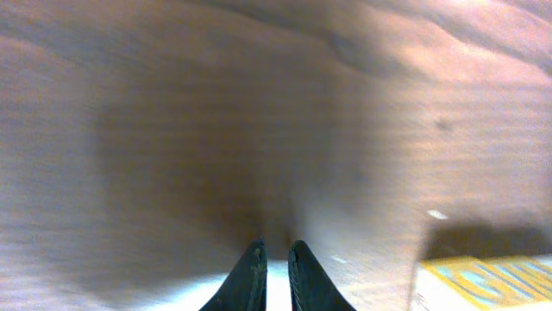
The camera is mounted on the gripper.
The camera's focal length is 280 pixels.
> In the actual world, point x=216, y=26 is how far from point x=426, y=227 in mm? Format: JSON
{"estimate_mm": 107}
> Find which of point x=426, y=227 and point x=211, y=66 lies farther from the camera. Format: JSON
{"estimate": "point x=426, y=227"}
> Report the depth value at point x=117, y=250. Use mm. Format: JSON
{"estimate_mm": 86}
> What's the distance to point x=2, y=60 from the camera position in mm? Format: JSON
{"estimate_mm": 72}
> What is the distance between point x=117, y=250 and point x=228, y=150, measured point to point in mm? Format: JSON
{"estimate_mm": 46}
